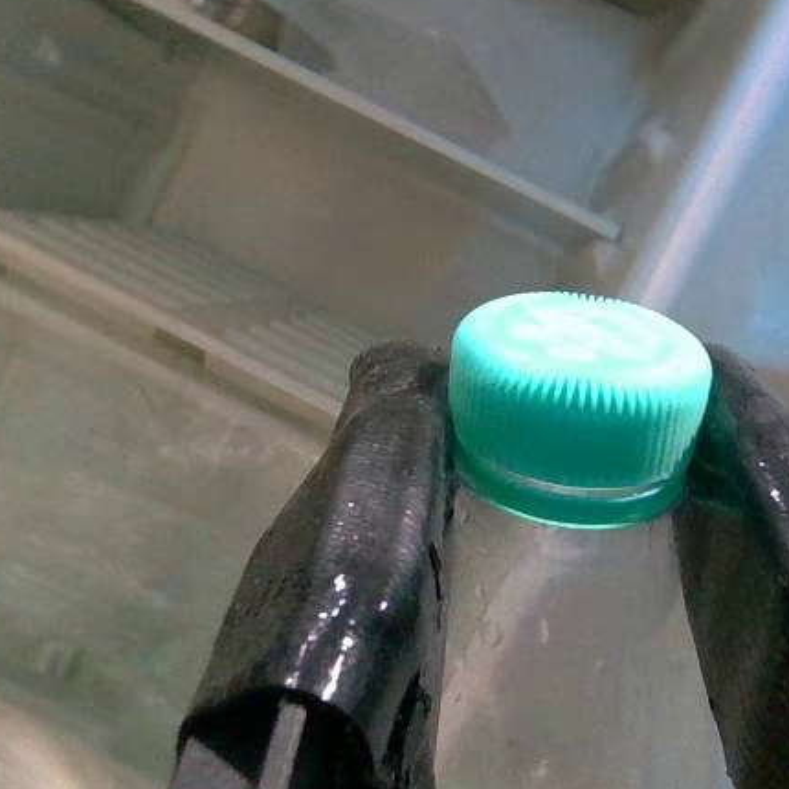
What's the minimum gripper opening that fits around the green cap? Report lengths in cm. 3
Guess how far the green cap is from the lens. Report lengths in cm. 7
